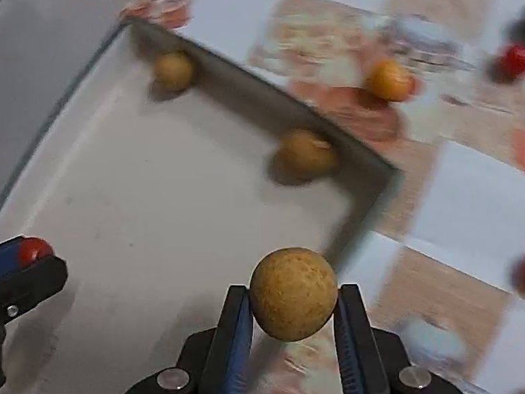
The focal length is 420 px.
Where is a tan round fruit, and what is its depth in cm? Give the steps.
Pixel: (291, 290)
Endpoints: (285, 248), (302, 338)
Apparent size = sqrt((302 - 285)^2 + (338 - 248)^2) = 92 px
Real size: about 2.6 cm
Depth = focal length * real size / apparent size = 420 * 2.6 / 92 = 11.9 cm
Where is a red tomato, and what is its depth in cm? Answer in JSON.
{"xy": [30, 250], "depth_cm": 17.1}
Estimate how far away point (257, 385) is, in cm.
21.1
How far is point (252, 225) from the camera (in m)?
0.229
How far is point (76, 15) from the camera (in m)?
1.132
